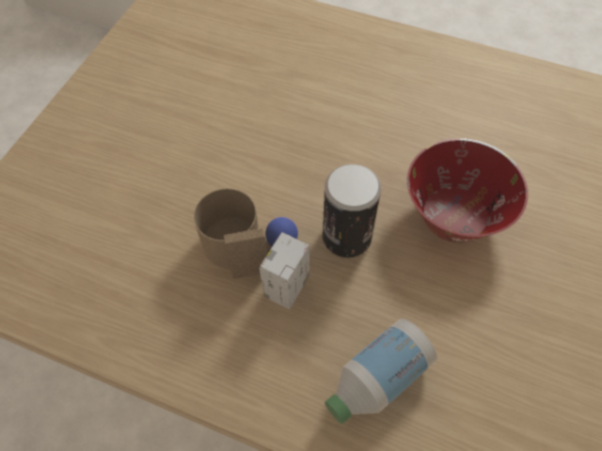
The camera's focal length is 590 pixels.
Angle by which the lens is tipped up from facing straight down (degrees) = 31 deg
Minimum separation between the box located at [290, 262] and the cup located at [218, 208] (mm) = 39 mm
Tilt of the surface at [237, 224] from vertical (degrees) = 90 deg
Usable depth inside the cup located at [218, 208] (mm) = 66 mm
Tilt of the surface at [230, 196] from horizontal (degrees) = 90 deg
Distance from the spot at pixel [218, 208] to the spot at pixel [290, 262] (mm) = 151 mm
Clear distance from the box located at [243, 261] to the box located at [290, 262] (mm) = 11 mm
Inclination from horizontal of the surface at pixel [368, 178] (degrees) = 1 deg
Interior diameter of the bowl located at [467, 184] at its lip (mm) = 145 mm
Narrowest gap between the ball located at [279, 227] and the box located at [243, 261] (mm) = 17 mm
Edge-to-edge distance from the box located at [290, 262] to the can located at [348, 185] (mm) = 44 mm
